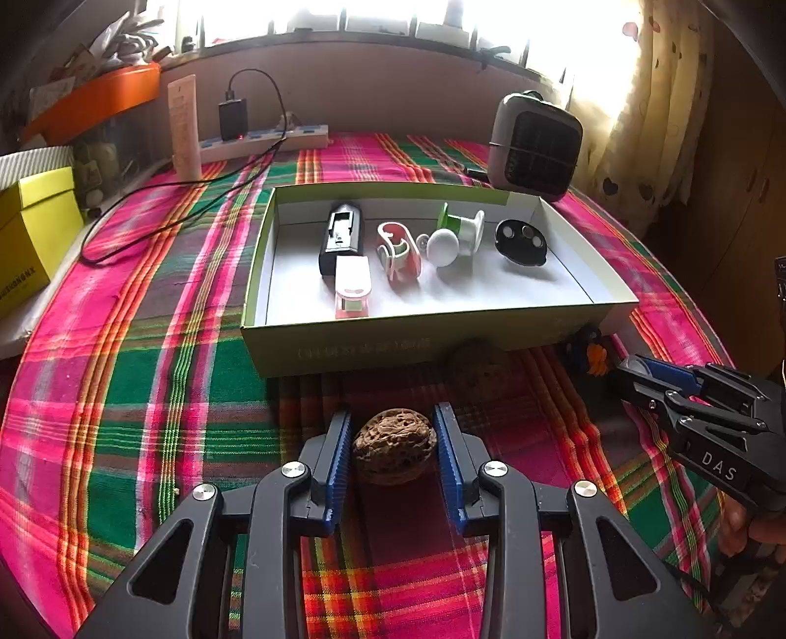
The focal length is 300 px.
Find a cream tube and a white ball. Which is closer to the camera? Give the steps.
Cream tube: pixel (183, 128), depth ≈ 23.0 cm
White ball: pixel (442, 248), depth ≈ 19.1 cm
Comparison: 19.1 < 23.0
Closer to the camera: white ball
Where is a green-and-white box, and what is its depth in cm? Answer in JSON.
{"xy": [418, 338], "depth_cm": 13.2}
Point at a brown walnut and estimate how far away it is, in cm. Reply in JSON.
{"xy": [394, 454], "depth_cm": 9.4}
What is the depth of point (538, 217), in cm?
25.3
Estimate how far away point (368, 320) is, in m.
0.118
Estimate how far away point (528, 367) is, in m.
0.158
